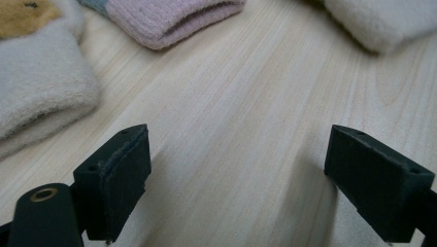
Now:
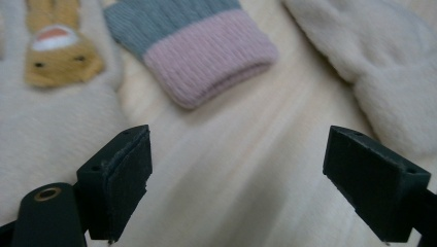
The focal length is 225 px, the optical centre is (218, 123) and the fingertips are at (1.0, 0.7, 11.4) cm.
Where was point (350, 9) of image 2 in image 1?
out of view
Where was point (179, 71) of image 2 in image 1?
[143, 8]
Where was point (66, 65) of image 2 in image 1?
[15, 9]
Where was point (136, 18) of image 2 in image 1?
out of view
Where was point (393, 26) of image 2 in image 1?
out of view
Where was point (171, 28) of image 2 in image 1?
out of view
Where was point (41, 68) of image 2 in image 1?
out of view
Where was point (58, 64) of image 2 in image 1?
[5, 8]
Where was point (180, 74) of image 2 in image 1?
[144, 11]
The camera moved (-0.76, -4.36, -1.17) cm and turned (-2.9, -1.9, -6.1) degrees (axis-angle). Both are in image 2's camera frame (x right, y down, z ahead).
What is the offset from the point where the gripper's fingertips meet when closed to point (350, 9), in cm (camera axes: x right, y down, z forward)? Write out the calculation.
In image 1: out of view, so can't triangulate
Depth by eye ≈ 17.0 cm
Right of the camera ≈ 10.1 cm
Down from the camera ≈ -8.7 cm
Offset = (right, down, depth) - fingertips = (10.1, -8.7, 17.0) - (1.0, 0.7, 11.4) = (9.1, -9.4, 5.6) cm
Between the fingers? no
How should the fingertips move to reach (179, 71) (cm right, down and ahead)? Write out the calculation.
In image 1: (143, 8)
Lens distortion: small
With the camera's turn undone = (143, 8) rotated by (2.9, 1.9, 6.1) degrees = (163, -13)
Shift in y = -13 - 71 = -84 px
Pixels from centre = -13 - 123 = -136 px
Depth = (focal length · move down - pixels from centre · move ahead) / shift = (225 · (-4.36) - (-136) · (-1.17)) / (-84) = (-981 - 159.12) / (-84) = -1140.12 / (-84) = 13.6 cm
Right of the camera = (x - centre x) · depth / focal length = (179 - 218) · 13.6 / 225 = -2.4 cm
Down from the camera = (y - centre y) · depth / focal length = (71 - 123) · 13.6 / 225 = -3.1 cm
Offset = (right, down, depth) - fingertips = (-2.4, -3.1, 13.6) - (1.0, 0.7, 11.4) = (-3.4, -3.8, 2.2) cm
Between the fingers? no
